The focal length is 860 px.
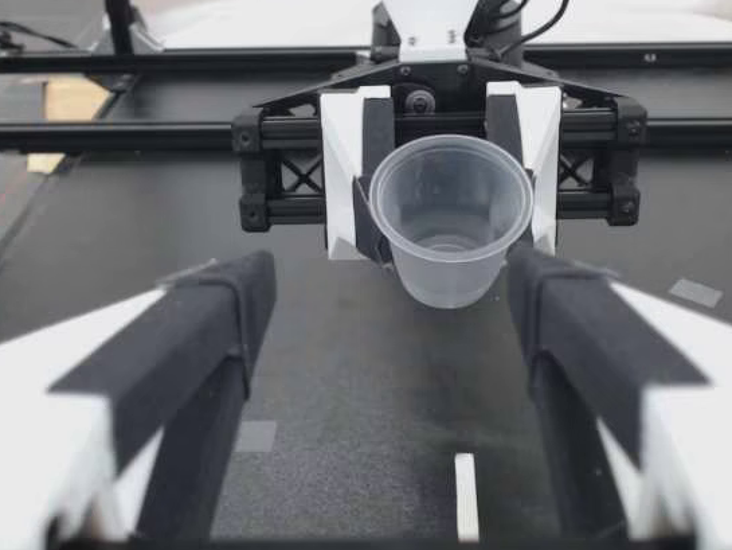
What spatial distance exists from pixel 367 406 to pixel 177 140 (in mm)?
373

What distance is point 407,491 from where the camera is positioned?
1.356 ft

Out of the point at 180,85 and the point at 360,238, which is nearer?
the point at 360,238

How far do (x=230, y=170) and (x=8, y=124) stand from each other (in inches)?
8.74

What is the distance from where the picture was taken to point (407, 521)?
15.67 inches

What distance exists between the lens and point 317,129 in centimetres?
31.1

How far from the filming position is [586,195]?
335 mm

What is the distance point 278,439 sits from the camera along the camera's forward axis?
446 millimetres

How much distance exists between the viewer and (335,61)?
877 mm

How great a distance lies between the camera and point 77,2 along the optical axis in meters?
3.628

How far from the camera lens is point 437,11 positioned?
0.327 m

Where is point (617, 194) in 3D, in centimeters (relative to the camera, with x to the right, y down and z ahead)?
(9.7, -3.1, 33.0)

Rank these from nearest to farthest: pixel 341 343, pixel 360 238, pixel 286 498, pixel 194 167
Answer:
pixel 360 238 < pixel 286 498 < pixel 341 343 < pixel 194 167

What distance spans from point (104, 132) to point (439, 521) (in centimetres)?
49.5

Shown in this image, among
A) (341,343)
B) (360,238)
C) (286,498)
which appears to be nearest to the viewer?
(360,238)

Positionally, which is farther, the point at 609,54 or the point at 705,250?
the point at 609,54

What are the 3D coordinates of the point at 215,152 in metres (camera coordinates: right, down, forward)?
(-0.130, -0.106, 0.738)

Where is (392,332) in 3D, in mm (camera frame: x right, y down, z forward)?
(16, 35, 518)

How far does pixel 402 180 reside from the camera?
25.6 cm

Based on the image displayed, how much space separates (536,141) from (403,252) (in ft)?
0.284

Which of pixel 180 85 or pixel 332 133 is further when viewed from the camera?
pixel 180 85

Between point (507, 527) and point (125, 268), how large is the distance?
1.067 ft

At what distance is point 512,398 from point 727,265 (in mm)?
200
